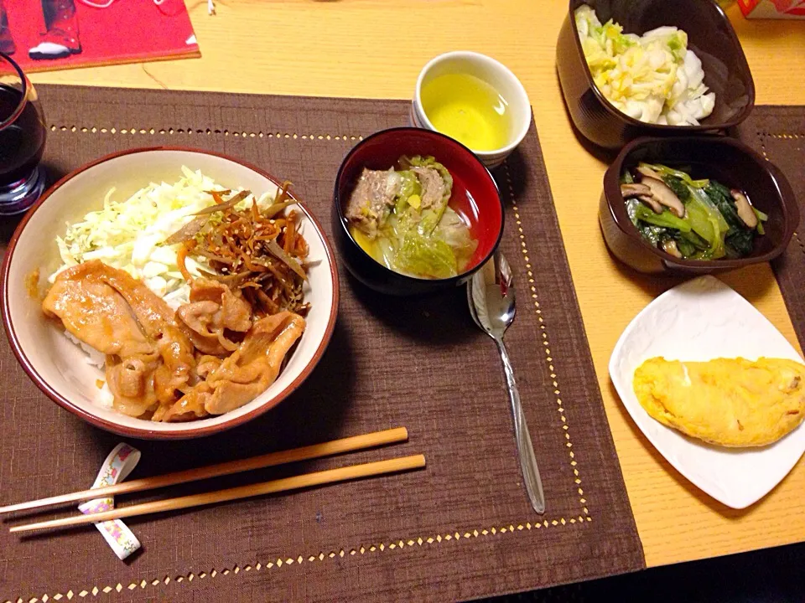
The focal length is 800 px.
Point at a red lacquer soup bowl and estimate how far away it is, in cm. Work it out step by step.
Position in the image: (463, 201)
Opposite edges: (334, 228), (496, 186)
Size in pixels = √((496 − 334)² + (228 − 186)²) = 167 px
Physical size ≈ 9.6 cm
Distance = focal length × physical size / size in pixels = 800 × 9.6 / 167 = 46.0 cm
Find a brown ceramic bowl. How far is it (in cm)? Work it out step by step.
Position in the image: (701, 165)
Opposite edges: (600, 207), (793, 193)
Size in pixels = √((793 − 600)² + (207 − 193)²) = 194 px
Physical size ≈ 12.3 cm
Distance = focal length × physical size / size in pixels = 800 × 12.3 / 194 = 50.7 cm
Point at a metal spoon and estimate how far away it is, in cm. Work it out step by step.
Position in the image: (495, 325)
Opposite edges: (487, 262), (540, 513)
Size in pixels = √((540 − 487)² + (513 − 262)²) = 257 px
Physical size ≈ 15.1 cm
Distance = focal length × physical size / size in pixels = 800 × 15.1 / 257 = 47.0 cm
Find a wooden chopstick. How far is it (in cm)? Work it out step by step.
Position in the image: (241, 492)
Opposite edges: (12, 528), (422, 461)
Size in pixels = √((422 − 12)² + (528 − 461)²) = 415 px
Physical size ≈ 20.9 cm
Distance = focal length × physical size / size in pixels = 800 × 20.9 / 415 = 40.3 cm
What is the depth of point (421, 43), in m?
0.54
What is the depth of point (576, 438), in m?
0.45
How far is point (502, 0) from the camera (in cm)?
57.7
